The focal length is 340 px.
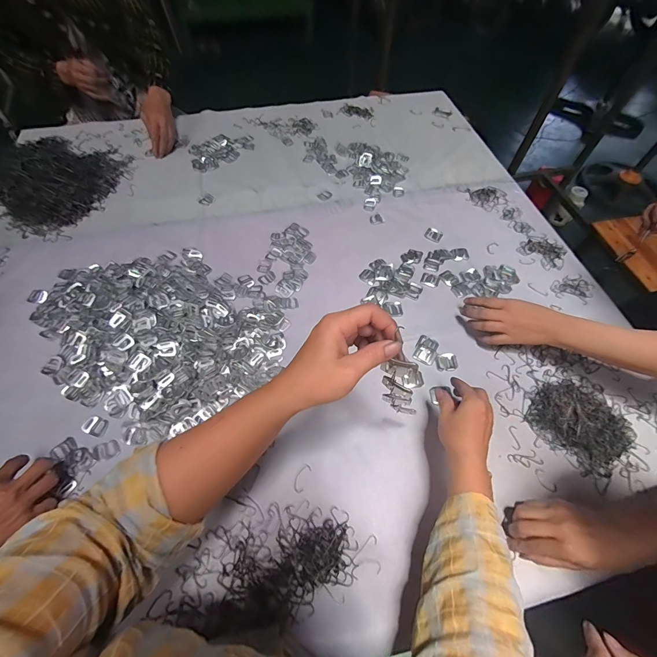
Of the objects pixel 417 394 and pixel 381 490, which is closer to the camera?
pixel 381 490

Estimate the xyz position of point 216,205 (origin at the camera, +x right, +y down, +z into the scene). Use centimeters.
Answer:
(-25.3, -27.8, 77.2)

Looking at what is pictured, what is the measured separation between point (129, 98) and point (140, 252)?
27.64 inches

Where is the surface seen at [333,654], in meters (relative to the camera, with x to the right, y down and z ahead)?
(0.006, 0.375, 0.391)

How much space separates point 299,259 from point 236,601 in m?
0.55

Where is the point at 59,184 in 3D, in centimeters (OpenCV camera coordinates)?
(-56.8, -30.4, 72.1)

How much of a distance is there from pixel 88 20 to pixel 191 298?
0.92 m

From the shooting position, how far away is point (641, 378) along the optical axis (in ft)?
1.88

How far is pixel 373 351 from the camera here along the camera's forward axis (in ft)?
0.99

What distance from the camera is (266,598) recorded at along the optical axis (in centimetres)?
41.5

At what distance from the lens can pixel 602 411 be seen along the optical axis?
0.51 metres

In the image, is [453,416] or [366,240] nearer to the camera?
[453,416]

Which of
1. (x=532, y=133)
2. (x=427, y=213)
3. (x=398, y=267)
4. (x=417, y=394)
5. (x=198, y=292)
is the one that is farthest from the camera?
(x=532, y=133)

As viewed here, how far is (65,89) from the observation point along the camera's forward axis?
0.92 meters

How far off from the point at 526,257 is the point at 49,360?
90.6 centimetres

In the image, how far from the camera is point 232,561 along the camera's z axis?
429 millimetres

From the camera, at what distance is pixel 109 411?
51.8 cm

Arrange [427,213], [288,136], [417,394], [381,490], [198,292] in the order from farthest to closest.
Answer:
1. [288,136]
2. [427,213]
3. [198,292]
4. [417,394]
5. [381,490]

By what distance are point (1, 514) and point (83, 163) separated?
29.81 inches

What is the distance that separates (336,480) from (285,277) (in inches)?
14.92

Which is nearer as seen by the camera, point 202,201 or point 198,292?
point 198,292

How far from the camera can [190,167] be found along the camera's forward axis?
32.74 inches

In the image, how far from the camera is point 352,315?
0.980 ft
